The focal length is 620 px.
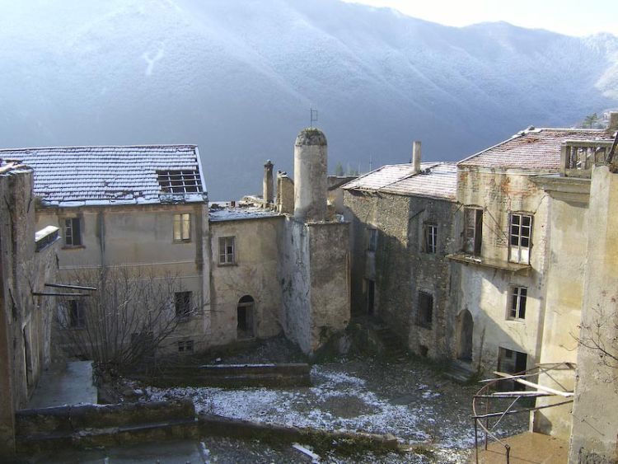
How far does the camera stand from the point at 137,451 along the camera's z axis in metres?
12.8

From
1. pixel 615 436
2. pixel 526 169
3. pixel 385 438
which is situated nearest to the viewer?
pixel 615 436

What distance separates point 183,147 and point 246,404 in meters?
13.6

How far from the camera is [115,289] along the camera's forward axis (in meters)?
23.0

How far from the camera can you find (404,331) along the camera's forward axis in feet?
91.9

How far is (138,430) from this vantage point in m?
13.1

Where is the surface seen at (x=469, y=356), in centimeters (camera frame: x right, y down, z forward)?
(662, 514, 2570)

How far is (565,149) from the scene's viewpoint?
13.4m

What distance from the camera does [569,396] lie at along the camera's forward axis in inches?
455

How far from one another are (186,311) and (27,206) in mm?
13531

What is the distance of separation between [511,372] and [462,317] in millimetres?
2958

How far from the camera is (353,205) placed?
31594 millimetres

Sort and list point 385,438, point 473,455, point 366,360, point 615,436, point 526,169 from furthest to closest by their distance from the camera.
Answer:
point 366,360 > point 526,169 > point 385,438 > point 473,455 > point 615,436

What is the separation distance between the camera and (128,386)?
2200cm

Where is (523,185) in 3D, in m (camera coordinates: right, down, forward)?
(7.79, -1.71, 22.58)

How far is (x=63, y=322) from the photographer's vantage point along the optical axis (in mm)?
23953

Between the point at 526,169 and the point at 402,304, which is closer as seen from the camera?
the point at 526,169

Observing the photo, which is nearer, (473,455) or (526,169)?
(473,455)

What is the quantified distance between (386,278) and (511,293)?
7069 mm

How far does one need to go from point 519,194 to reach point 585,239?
34.2 feet

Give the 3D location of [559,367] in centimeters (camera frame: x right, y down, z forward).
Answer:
(514, 278, 1273)

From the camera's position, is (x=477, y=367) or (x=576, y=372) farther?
(x=477, y=367)

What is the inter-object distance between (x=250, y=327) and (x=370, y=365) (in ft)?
21.8
